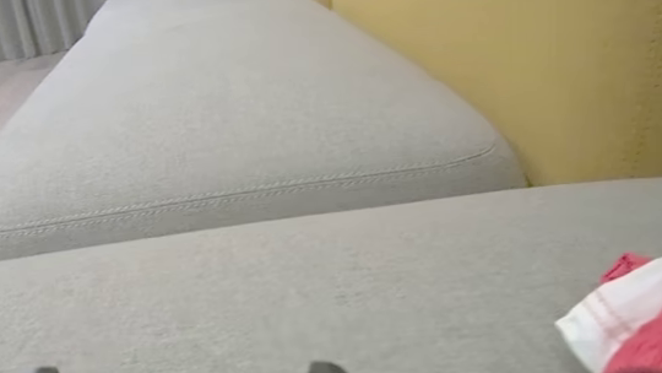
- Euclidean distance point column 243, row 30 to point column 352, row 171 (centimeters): 52
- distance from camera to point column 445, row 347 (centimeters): 24
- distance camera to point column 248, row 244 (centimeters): 34
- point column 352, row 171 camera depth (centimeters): 54
